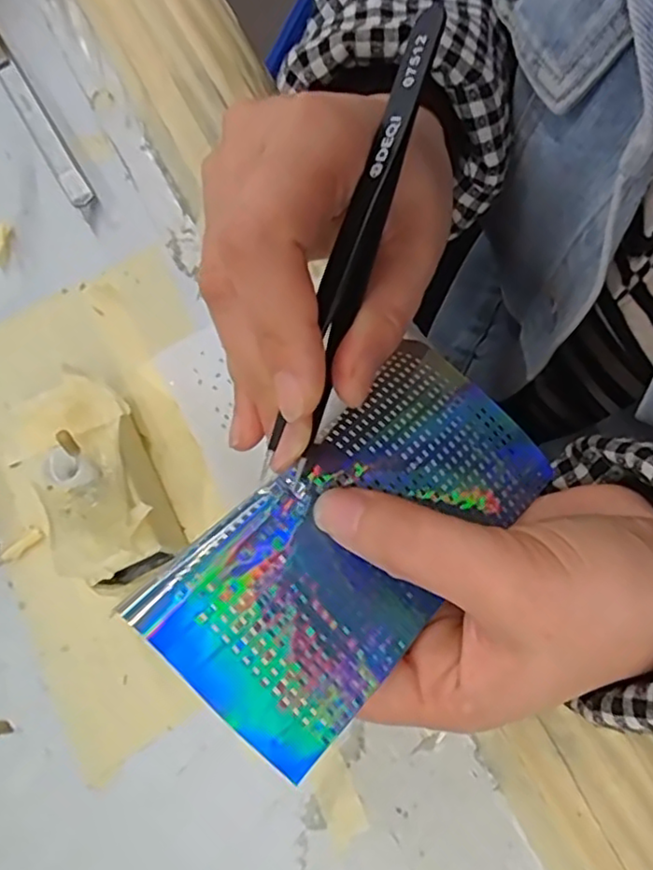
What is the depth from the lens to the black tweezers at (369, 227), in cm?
17.0
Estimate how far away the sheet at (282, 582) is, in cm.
19.4
